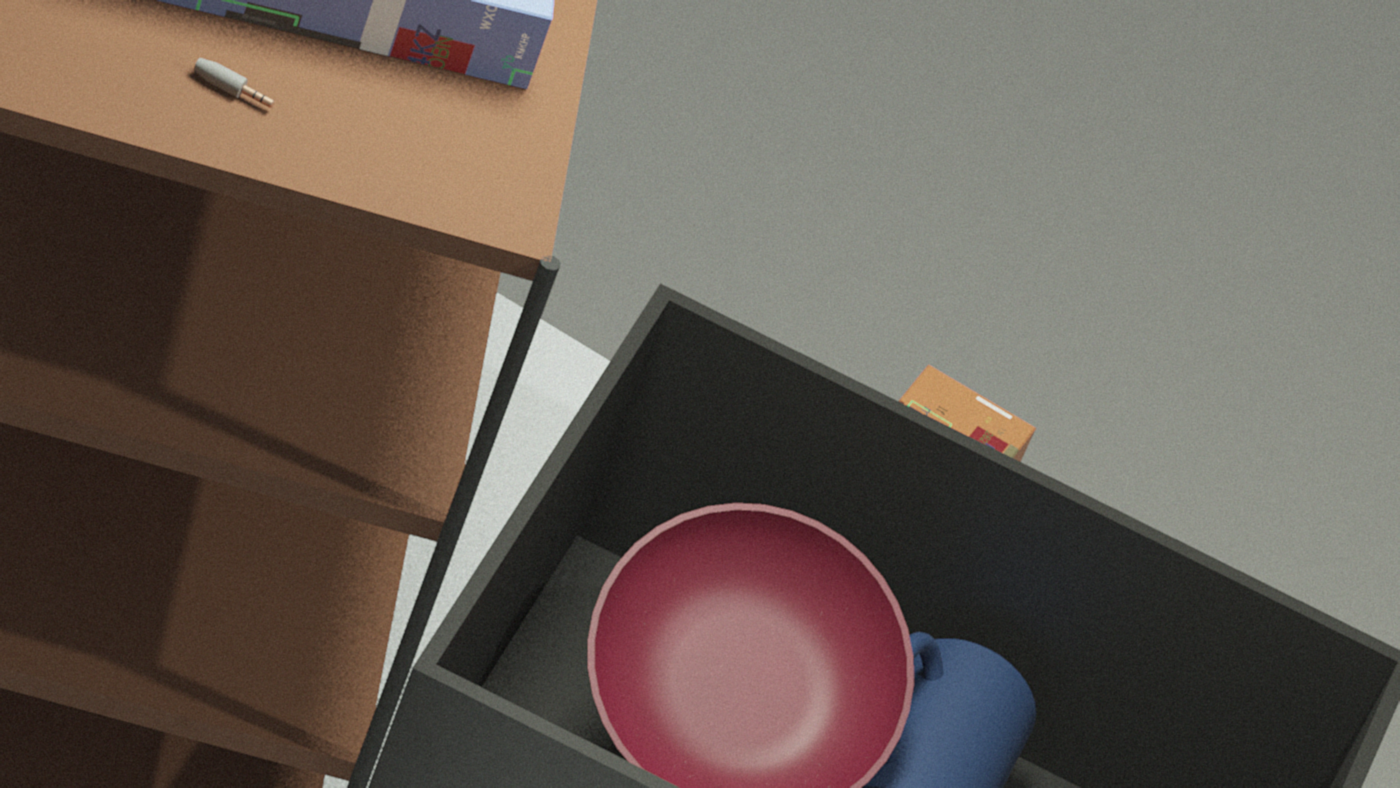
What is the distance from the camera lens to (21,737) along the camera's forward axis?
2.674 meters

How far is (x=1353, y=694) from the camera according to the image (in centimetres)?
275.7

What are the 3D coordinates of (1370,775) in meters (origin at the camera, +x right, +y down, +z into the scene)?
(0.488, 0.278, 4.238)

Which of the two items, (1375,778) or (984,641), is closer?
(984,641)

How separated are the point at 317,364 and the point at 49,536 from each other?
0.177m

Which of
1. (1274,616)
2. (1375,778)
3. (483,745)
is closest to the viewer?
(483,745)

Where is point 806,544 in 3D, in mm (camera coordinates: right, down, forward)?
(50, 71, 2737)

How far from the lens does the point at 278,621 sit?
2555 mm

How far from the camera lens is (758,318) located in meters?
4.397

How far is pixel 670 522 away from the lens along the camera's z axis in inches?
106.93

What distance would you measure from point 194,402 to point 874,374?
2.006 metres

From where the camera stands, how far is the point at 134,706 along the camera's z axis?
2.499 m

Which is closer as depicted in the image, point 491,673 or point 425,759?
point 425,759

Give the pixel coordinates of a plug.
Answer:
(229, 81)

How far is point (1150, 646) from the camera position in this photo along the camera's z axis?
278.6 centimetres

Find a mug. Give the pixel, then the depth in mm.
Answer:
(959, 719), 2763 mm

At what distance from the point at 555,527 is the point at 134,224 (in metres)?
0.361

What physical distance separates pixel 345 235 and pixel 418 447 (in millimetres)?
125

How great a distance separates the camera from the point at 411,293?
8.190 ft
